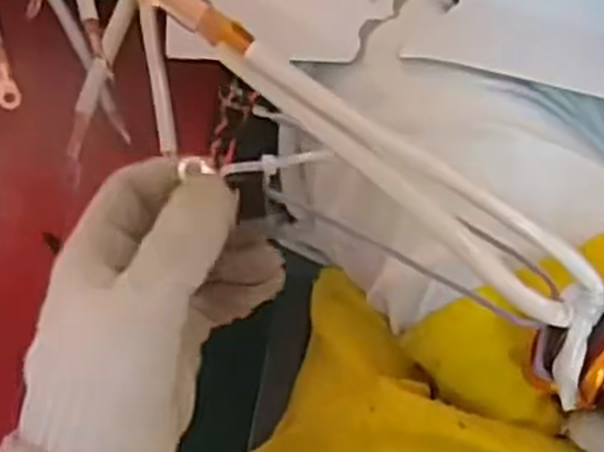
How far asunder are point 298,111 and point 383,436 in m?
0.158

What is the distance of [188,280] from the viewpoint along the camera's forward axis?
34.5cm

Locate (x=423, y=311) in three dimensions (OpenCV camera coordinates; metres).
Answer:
(0.057, 0.040, 0.420)

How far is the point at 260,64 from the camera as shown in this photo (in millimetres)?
314

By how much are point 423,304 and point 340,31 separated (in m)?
0.135

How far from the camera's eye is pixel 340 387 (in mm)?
445

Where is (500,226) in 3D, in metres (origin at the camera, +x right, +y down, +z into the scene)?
(0.073, 0.000, 0.328)

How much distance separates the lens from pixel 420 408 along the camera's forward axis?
0.390 metres

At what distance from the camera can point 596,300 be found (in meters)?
0.322

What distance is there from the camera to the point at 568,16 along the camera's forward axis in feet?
1.428

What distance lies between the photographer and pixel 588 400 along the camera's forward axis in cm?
32.1

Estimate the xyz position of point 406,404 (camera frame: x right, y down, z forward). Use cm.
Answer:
(4.6, 7.8, 39.4)

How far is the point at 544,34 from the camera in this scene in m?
0.435

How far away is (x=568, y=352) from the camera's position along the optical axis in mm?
325

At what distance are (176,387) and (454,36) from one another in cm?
20.7
